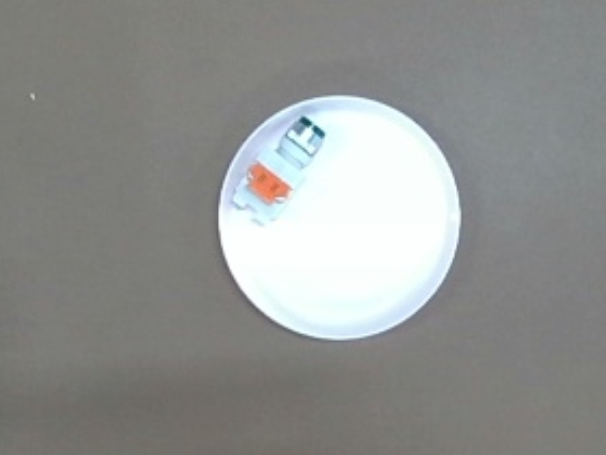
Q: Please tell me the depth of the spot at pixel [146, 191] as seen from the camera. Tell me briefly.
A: Seen from the camera, the spot at pixel [146, 191] lies at a depth of 26.6 in.
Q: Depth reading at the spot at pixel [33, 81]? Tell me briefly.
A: The range from the camera to the spot at pixel [33, 81] is 26.8 in.
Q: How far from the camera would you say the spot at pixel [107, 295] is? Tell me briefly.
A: The distance between the lens and the spot at pixel [107, 295] is 26.6 in.
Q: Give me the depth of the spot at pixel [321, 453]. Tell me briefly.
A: The spot at pixel [321, 453] has a depth from the camera of 26.1 in.
